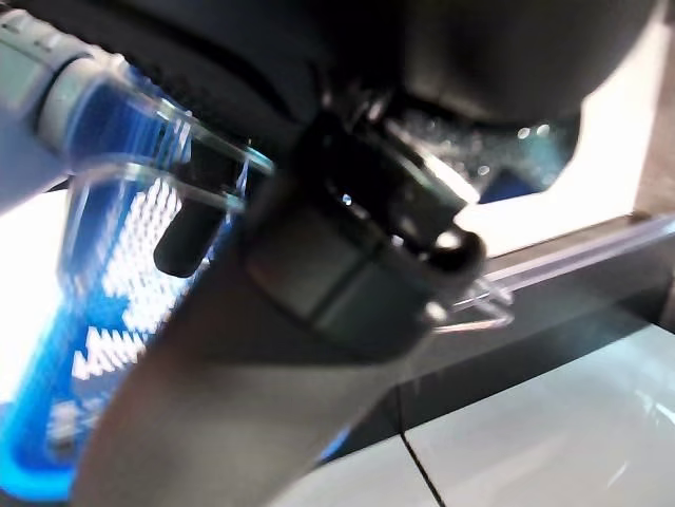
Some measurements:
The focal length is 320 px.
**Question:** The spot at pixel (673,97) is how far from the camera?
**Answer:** 73.8 cm

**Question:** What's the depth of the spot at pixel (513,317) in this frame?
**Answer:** 67.7 cm

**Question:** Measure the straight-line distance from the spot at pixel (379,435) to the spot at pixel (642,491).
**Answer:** 47.9 cm

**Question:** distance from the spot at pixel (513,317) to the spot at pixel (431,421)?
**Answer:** 29.4 cm

